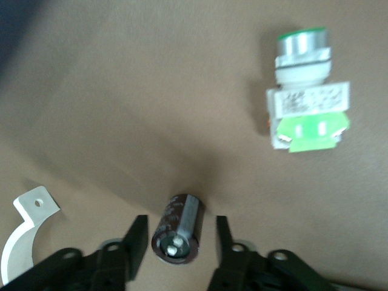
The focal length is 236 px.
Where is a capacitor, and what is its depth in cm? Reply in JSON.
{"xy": [176, 226], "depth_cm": 14.0}
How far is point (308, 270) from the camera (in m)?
0.098
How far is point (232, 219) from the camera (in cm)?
17.7
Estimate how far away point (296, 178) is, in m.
0.161
